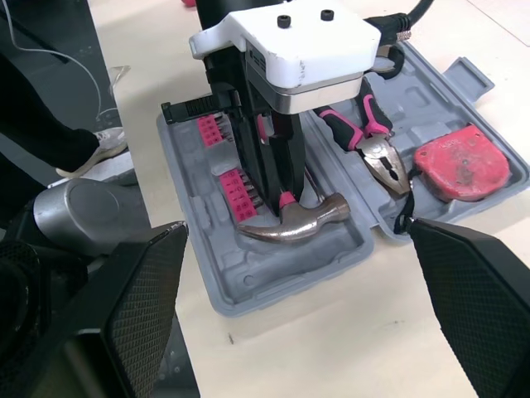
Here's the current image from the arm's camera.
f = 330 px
How wide is the red tape measure at [461, 162], for grasping purposes, in centimetres?
approx. 5.8 cm
What's the range from the camera to the red tape measure at [461, 162], in centimetres?
approx. 23.8 cm
